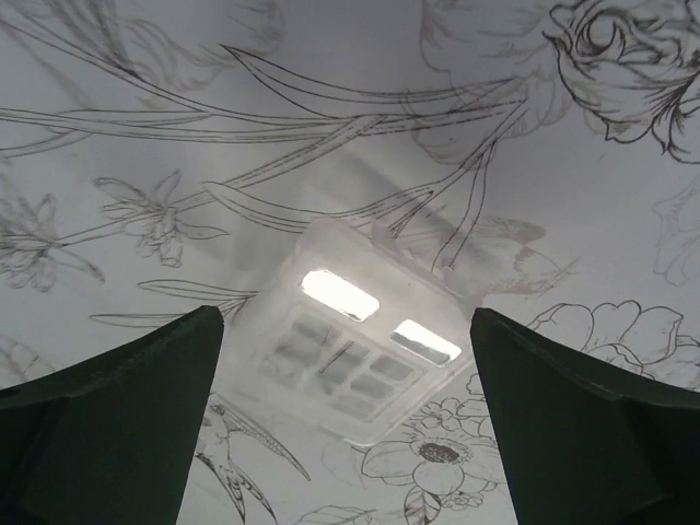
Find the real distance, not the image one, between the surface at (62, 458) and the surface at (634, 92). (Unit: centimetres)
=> Approximately 17.4 centimetres.
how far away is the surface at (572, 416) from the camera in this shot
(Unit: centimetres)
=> Approximately 8.2 centimetres.
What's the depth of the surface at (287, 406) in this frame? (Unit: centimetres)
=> Approximately 20.8 centimetres.
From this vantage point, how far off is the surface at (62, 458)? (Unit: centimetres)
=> Approximately 6.8 centimetres.
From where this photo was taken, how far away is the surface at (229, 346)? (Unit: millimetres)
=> Approximately 188 millimetres.
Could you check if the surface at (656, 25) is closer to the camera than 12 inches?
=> Yes.
